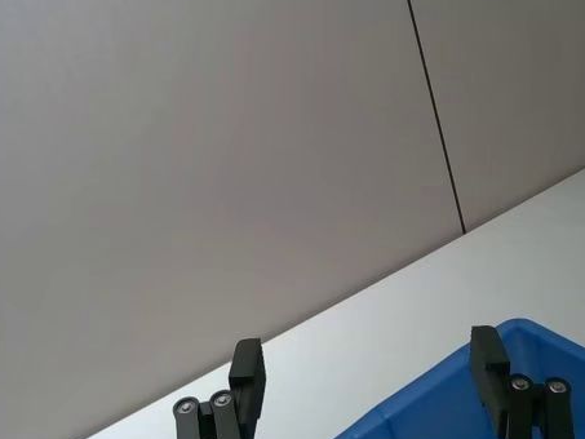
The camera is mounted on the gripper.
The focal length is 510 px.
Give me the range from the camera to the spot at <564, 1>. [cm]
approx. 61.6 centimetres
If I'm looking through this camera, how far away is the spot at <518, 242>? [cm]
approx. 58.6 centimetres
Distance, the spot at <5, 198> to the spot at <478, 296>? [cm]
approx. 45.4 centimetres
How far off is the spot at <478, 296> from whoever took this picture? [cm]
approx. 52.2 centimetres
